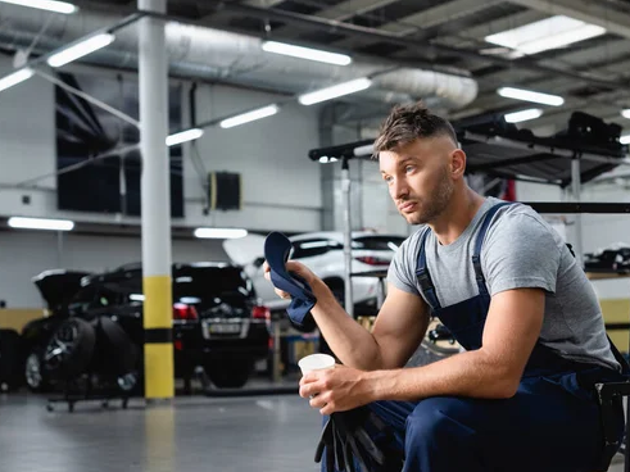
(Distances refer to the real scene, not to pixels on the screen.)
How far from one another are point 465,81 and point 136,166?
655 cm

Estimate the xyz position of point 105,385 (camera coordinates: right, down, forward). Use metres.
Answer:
(-2.52, 1.80, 12.07)

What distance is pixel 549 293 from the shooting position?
2.12 m

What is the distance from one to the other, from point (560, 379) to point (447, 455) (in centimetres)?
38

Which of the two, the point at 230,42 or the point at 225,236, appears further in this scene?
the point at 225,236

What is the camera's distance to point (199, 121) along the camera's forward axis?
799 inches

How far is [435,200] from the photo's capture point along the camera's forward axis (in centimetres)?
222

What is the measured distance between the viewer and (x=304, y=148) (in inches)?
874

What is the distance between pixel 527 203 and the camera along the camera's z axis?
3.03m

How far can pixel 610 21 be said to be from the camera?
1570 cm

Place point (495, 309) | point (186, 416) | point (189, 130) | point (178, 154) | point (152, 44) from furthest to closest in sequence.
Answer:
point (178, 154) → point (189, 130) → point (152, 44) → point (186, 416) → point (495, 309)

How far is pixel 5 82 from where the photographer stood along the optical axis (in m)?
14.1

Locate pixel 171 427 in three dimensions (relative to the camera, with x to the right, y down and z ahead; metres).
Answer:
(-1.16, 1.55, 8.08)

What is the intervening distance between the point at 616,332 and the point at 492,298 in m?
19.7

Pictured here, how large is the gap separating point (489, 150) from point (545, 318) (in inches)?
155

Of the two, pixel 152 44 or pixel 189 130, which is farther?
pixel 189 130

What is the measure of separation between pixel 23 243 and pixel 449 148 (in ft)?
56.1

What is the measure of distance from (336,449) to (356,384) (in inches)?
7.1

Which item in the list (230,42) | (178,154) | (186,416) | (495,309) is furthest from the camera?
(178,154)

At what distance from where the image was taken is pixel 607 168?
686 cm

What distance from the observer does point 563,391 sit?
2.16 meters

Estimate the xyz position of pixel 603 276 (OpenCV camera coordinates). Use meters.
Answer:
(2.01, 0.28, 6.96)

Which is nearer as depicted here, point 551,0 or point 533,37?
point 551,0
